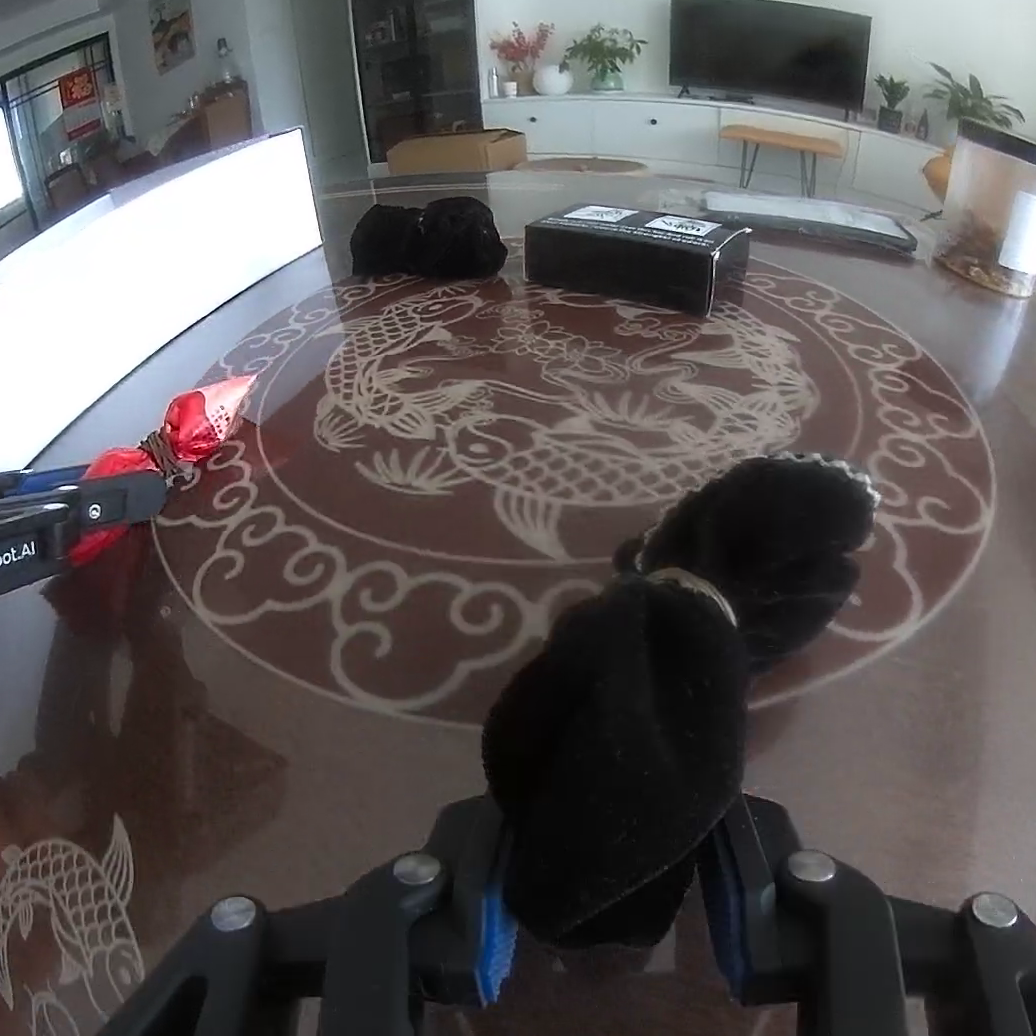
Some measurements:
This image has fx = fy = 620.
Input: If the fingers spread to 0.6 inches, is the black velvet scrunchie at pixel [615, 744] narrow enough for them?
Output: No.
Input: To reach the black velvet scrunchie at pixel [615, 744] in this image, which way should the box at pixel [648, 256] go vertically?
Output: Down.
Input: i need to know: does the box at pixel [648, 256] go farther from the camera or closer to the camera when it's moved to the black velvet scrunchie at pixel [615, 744]?
Output: Closer.
